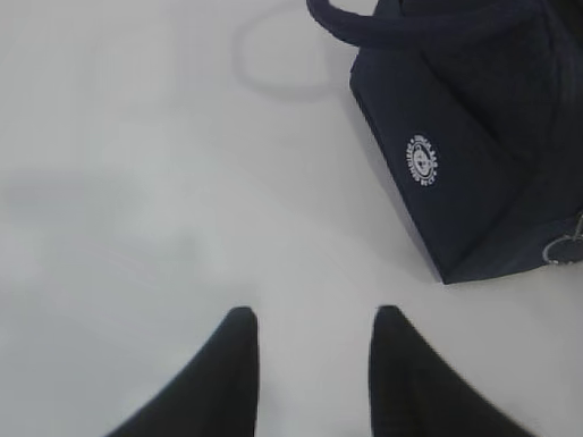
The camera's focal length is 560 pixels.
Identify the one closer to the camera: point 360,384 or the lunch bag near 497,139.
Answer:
The lunch bag near 497,139.
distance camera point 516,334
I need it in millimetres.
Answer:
386 mm.
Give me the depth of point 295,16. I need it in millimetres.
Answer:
554 mm.
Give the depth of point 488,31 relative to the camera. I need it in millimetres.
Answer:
287 mm.
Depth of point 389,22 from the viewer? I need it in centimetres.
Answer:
30.7 cm.
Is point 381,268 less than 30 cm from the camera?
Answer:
No.
